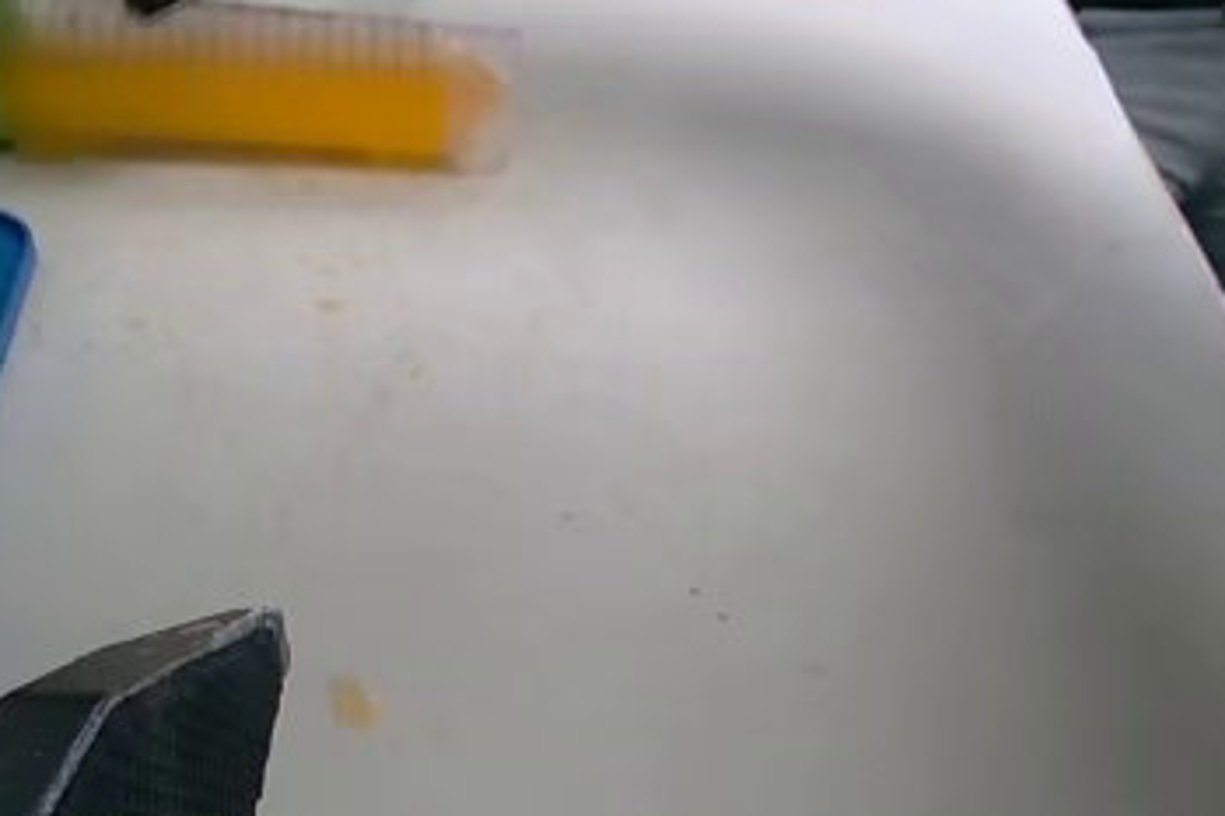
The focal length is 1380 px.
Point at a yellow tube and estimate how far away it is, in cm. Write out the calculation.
Pixel: (85, 75)
Edge pixels: (205, 150), (224, 4)
Span in pixels = sqrt((224 - 205)^2 + (150 - 4)^2) = 147 px
Actual span: about 3.0 cm
Depth = focal length * actual span / span in pixels = 1380 * 3.0 / 147 = 28.2 cm
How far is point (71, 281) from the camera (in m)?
0.25
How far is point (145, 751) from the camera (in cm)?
7.6
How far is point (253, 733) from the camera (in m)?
0.09
